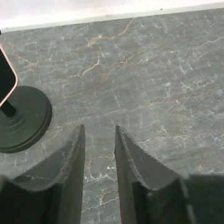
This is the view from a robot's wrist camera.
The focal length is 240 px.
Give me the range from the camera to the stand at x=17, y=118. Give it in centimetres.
35.5 centimetres.

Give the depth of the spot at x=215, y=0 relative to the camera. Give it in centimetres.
45.3 centimetres.

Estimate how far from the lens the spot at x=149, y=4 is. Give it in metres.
0.471 metres.

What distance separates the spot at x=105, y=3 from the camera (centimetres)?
47.2 centimetres.

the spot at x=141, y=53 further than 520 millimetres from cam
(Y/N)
N.

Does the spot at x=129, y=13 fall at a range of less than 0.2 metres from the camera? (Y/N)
N.

